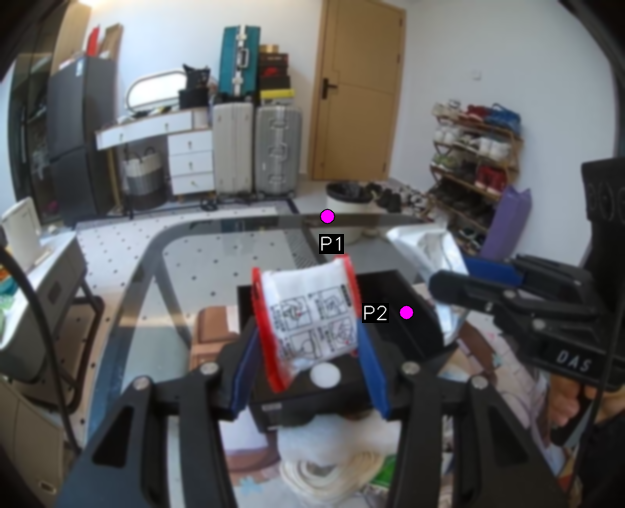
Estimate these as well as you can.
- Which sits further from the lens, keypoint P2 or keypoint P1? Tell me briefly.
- Keypoint P1 is further away.
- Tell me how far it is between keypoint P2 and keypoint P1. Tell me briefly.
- Best guess: 384 mm.
